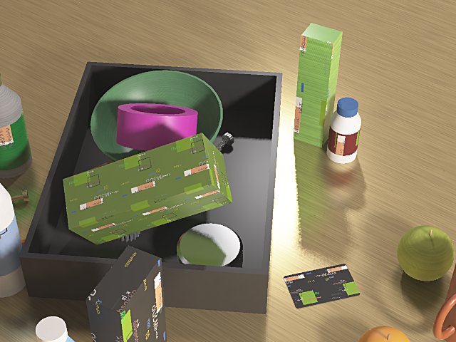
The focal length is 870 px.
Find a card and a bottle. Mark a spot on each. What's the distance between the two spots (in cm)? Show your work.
Card: pixel (321, 286), depth ≈ 111.2 cm
Bottle: pixel (344, 131), depth ≈ 124.1 cm
Offset across the image ≈ 20.9 cm
Depth offset = 124.1 - 111.2 = 12.9 cm
Distance = √(offset across the image² + depth offset²) = √(20.9² + 12.9²) = 24.6 cm
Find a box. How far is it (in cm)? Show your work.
Position in the image: (147, 189)
Opposite edges: (67, 214), (224, 165)
Size in pixels = √((224 - 67)² + (214 - 165)²) = 164 px
Actual size ≈ 20.9 cm
Distance = focal length · actual size / size in pixels = 870 · 20.9 / 164 = 110.9 cm
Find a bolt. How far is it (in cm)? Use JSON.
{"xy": [226, 141], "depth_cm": 129.5}
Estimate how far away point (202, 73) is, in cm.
132.4
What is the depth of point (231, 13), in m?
1.576
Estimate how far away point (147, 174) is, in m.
1.080
